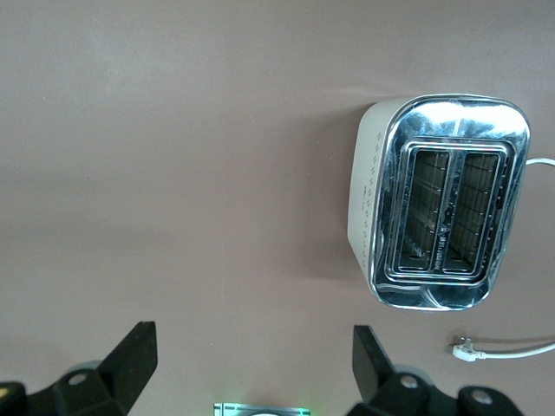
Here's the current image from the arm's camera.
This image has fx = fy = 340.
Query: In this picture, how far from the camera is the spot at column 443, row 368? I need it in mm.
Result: 639 mm or so.
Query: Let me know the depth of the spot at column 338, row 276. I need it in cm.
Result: 59 cm, roughly.
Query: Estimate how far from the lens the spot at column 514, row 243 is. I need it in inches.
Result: Close to 22 in.
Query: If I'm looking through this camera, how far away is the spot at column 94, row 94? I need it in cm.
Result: It's about 51 cm away.
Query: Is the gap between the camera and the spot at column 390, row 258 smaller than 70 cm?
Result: yes
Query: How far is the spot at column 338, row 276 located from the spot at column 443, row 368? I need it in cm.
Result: Approximately 29 cm.
